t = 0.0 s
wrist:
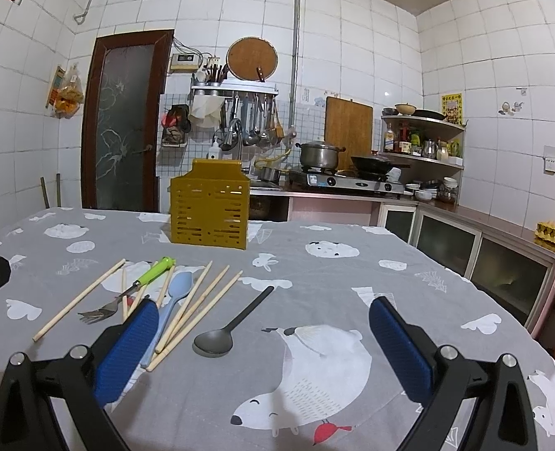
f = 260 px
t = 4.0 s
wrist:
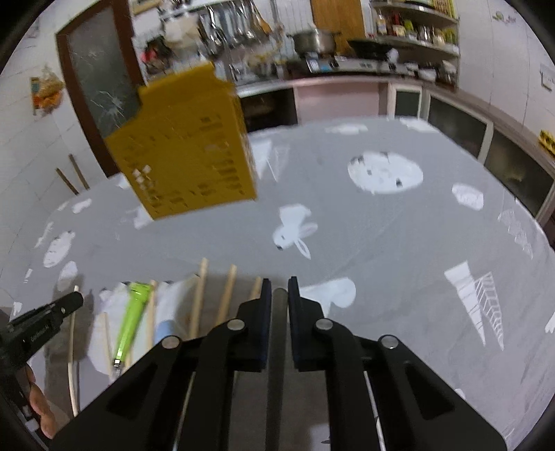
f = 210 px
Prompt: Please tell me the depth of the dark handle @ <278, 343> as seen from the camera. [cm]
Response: Approx. 13cm

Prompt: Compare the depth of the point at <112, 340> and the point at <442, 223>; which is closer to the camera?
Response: The point at <112, 340>

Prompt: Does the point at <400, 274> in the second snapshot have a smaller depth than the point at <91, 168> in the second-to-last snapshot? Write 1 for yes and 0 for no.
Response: 1

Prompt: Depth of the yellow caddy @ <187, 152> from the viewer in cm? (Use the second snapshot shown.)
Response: Approx. 20cm

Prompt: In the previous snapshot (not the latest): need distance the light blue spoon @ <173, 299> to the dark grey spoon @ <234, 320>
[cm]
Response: Approx. 8cm

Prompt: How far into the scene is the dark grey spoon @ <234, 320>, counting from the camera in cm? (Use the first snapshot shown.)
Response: Approx. 26cm

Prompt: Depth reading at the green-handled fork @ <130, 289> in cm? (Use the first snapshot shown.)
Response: Approx. 28cm

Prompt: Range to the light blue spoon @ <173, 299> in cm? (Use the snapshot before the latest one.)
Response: Approx. 28cm

